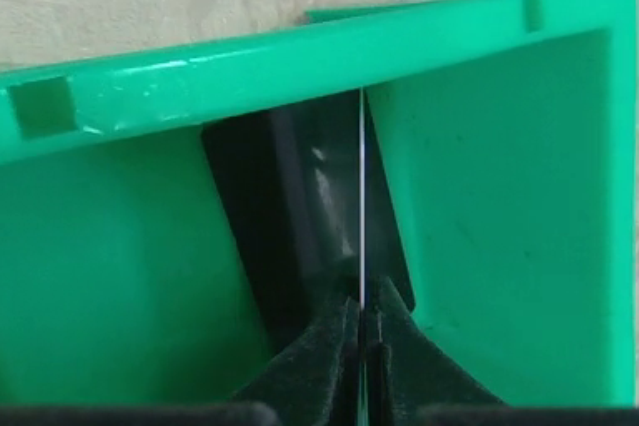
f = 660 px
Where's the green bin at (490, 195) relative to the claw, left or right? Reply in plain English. Should be right.
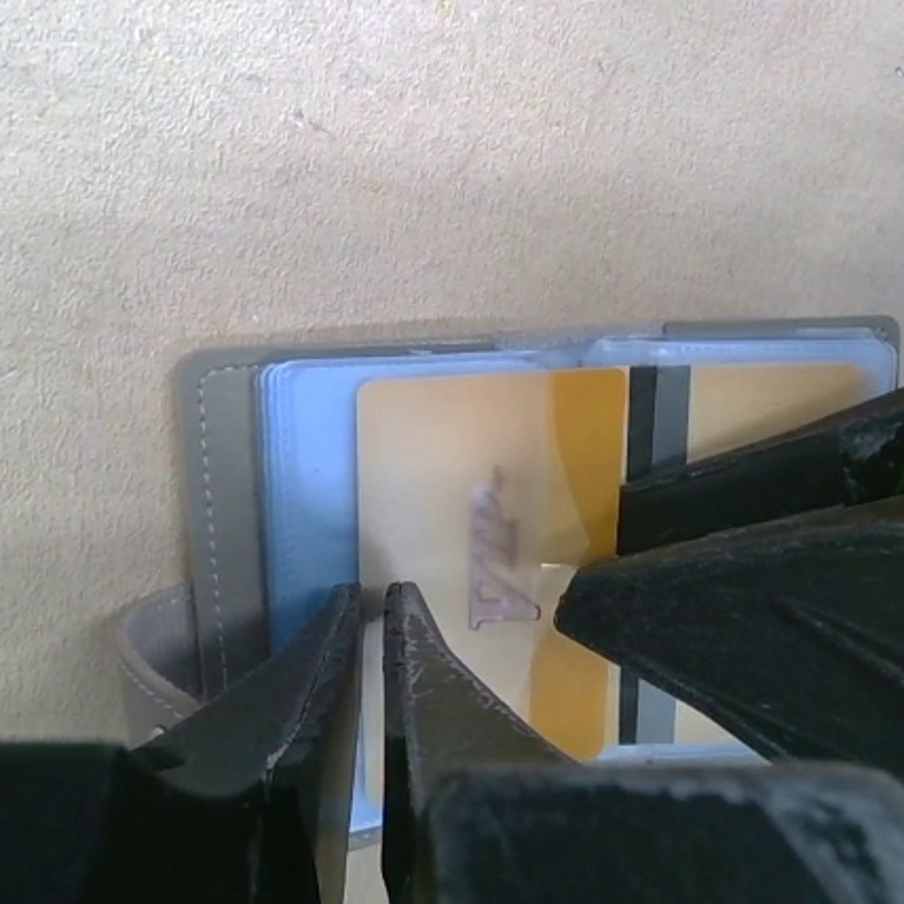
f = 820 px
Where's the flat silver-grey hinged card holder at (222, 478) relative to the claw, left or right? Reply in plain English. Should be left.
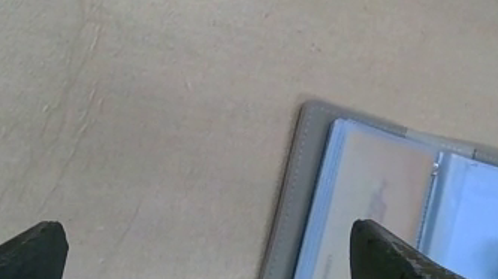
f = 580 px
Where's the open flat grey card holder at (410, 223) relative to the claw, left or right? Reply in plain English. Should be right.
